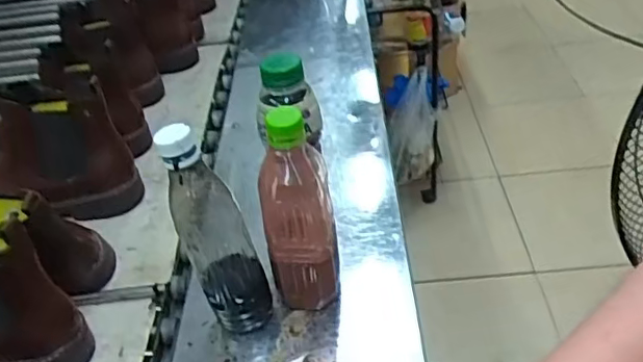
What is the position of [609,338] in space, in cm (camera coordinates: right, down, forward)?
(15.4, 8.4, 32.5)

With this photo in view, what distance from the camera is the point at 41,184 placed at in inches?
29.14

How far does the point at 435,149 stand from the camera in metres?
1.625

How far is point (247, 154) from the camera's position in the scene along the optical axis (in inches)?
32.85

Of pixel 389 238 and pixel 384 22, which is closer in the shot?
pixel 389 238

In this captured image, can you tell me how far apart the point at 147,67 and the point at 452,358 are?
3.394ft

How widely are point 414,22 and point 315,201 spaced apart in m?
1.044

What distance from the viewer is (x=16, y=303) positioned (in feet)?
1.736

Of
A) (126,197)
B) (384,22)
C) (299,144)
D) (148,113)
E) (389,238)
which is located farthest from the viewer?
(384,22)

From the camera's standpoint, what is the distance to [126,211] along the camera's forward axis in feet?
2.573

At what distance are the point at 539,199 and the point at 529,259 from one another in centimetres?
23.8

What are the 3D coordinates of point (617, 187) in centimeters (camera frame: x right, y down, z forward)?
(26.0, 0.6, 53.4)

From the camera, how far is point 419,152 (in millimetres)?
1595

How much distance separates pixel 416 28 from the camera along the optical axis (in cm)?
146.8

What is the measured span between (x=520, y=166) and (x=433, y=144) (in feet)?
1.187

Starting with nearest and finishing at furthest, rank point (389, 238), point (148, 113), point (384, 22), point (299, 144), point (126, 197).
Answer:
point (299, 144) → point (389, 238) → point (126, 197) → point (148, 113) → point (384, 22)

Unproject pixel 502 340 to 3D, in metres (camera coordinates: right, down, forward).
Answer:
(0.451, 0.399, 1.520)

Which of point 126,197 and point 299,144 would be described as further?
point 126,197

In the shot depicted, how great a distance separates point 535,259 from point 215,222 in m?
1.215

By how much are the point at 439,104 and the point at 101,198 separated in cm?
104.0

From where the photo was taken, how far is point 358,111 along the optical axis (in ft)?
2.752

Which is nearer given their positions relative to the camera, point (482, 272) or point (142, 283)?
point (142, 283)

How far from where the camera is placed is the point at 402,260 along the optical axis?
0.650 metres
